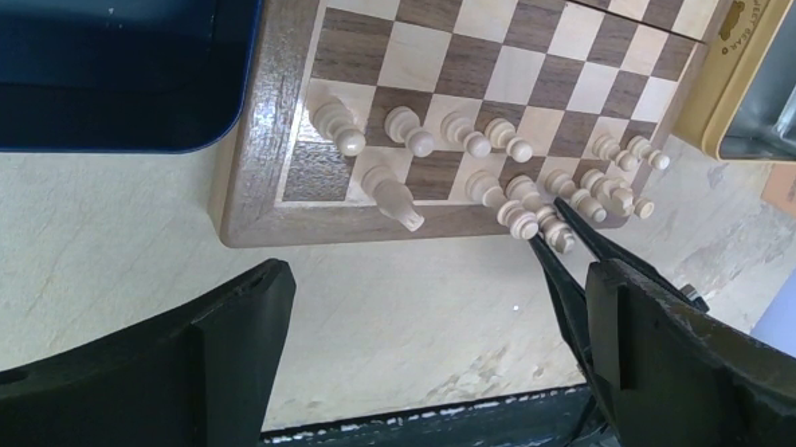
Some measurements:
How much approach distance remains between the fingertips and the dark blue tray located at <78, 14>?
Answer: 9.5 cm
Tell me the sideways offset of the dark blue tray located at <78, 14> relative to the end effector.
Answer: 13.2 cm left
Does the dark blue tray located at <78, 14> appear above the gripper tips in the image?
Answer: yes
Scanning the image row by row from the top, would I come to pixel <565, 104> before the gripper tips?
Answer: yes
